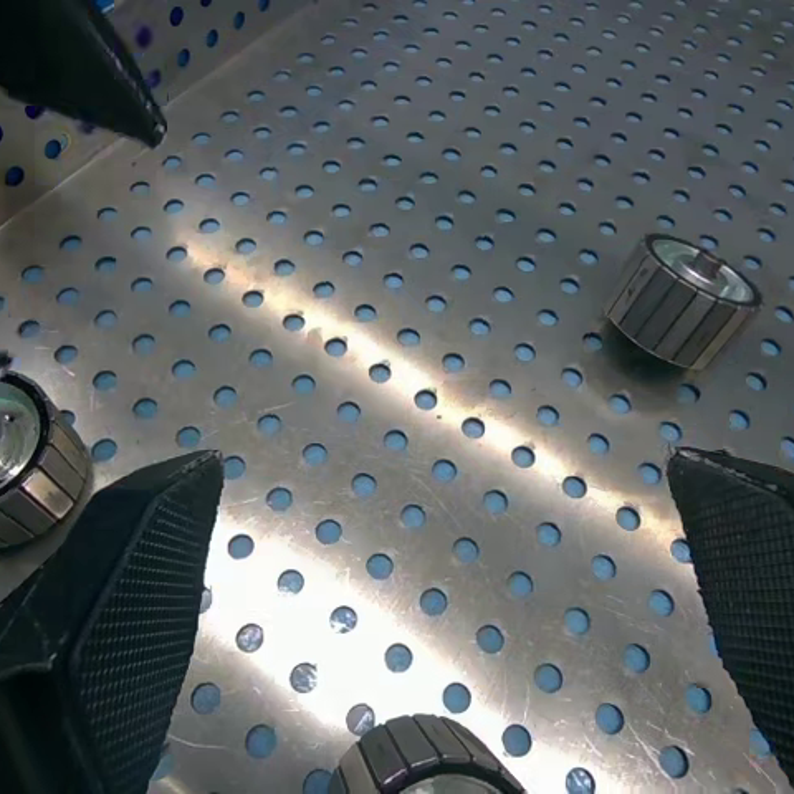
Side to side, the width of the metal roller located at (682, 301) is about 0.036 m.
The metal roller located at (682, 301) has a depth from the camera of 0.185 m.
